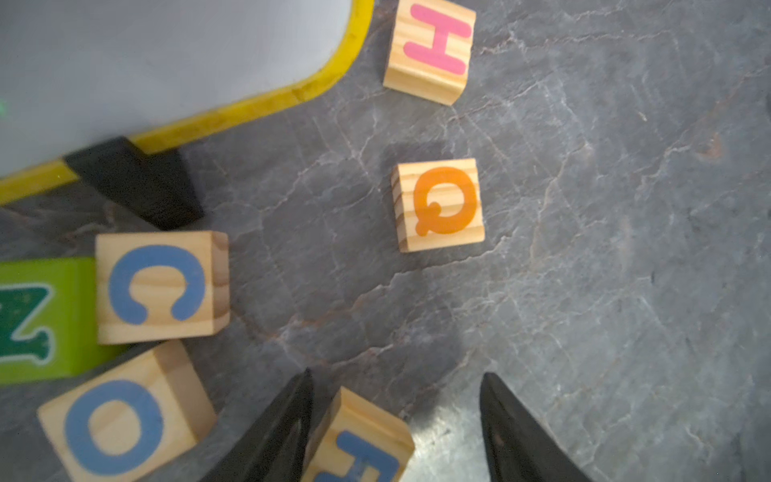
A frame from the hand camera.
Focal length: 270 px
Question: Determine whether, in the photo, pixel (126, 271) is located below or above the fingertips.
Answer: Above.

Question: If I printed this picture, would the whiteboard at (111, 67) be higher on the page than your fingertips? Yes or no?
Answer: Yes.

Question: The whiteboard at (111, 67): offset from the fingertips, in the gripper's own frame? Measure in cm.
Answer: 6 left, then 9 up, then 1 forward

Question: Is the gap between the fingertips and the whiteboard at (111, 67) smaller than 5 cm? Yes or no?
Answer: No.

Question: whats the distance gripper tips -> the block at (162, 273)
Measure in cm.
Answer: 8

